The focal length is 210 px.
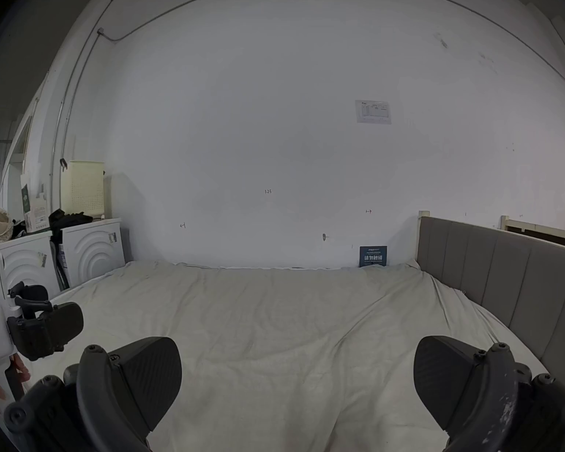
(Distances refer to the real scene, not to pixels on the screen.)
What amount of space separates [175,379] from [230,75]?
1643 millimetres

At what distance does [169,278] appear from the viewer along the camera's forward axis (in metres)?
1.010

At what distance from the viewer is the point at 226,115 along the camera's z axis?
1.244 metres

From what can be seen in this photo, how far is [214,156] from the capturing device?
128.8cm

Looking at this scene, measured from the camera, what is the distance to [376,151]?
1122 mm

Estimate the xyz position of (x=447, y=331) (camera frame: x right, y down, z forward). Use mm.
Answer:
(474, 304, 420)

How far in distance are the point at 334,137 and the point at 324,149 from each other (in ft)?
0.325

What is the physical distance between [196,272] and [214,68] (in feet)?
4.686

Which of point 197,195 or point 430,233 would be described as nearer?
point 430,233

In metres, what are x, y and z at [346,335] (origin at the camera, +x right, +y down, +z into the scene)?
(0.176, 0.309, 0.512)

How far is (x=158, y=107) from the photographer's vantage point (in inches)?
52.12

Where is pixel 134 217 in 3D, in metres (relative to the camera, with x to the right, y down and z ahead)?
(-1.240, -0.082, 1.462)

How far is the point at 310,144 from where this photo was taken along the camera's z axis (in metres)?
1.183

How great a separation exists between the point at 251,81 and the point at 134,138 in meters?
1.092

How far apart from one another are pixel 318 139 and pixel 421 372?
4.145ft

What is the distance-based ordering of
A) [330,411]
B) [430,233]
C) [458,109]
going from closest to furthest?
1. [330,411]
2. [430,233]
3. [458,109]

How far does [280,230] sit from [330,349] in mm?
863

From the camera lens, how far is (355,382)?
34.6 cm

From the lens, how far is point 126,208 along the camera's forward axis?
147.1 centimetres

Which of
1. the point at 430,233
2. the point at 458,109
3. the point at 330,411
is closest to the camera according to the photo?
the point at 330,411

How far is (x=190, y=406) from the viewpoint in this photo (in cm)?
29.1
